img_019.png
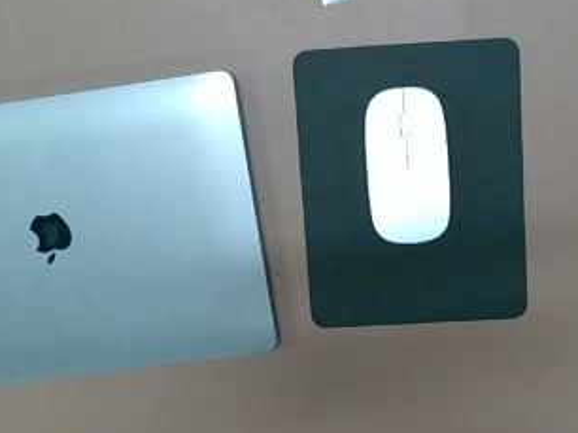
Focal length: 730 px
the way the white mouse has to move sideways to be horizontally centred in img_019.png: left.
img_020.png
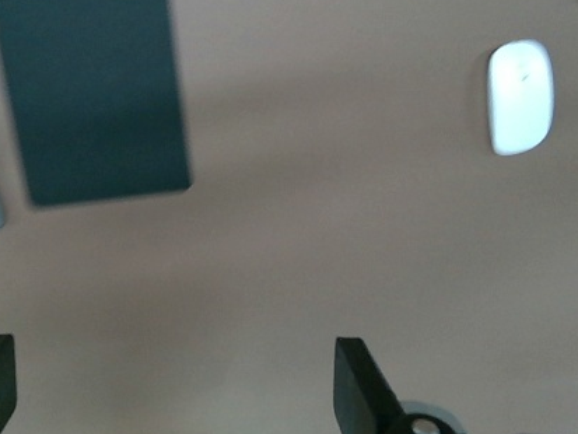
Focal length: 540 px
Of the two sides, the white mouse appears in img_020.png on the right.
